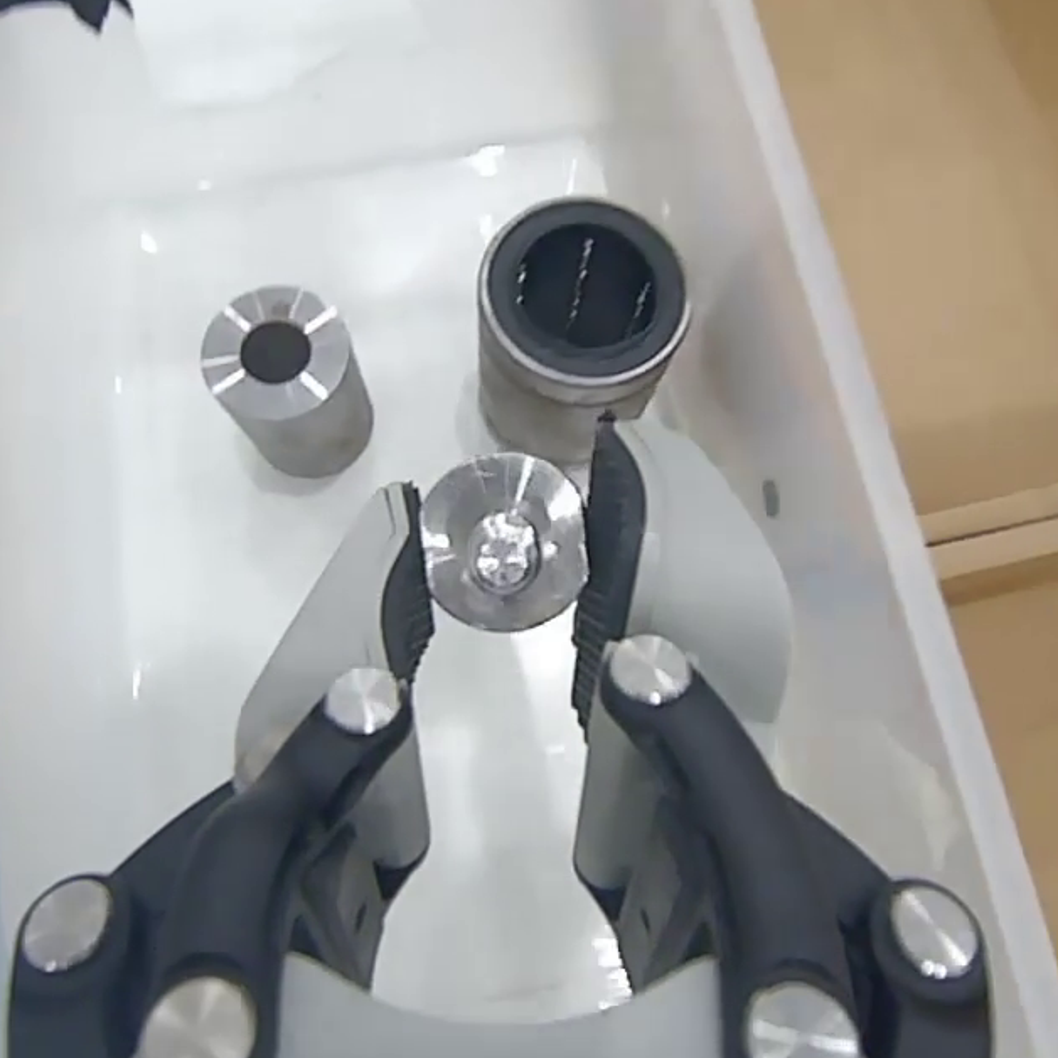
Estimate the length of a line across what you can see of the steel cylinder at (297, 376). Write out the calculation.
Physical size ≈ 3.5 cm
Endpoints: (238, 423), (349, 335)
Size in pixels = sqrt((349 - 238)^2 + (423 - 335)^2) = 142 px
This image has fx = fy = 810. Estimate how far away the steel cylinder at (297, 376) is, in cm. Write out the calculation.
Depth = focal length * physical size / size in pixels = 810 * 3.5 / 142 = 20.0 cm
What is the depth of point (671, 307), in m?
0.19
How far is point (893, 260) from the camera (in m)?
0.28
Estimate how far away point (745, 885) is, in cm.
6.8
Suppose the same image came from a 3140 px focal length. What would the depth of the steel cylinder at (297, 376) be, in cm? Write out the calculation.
Depth = focal length * physical size / size in pixels = 3140 * 3.5 / 142 = 77.4 cm
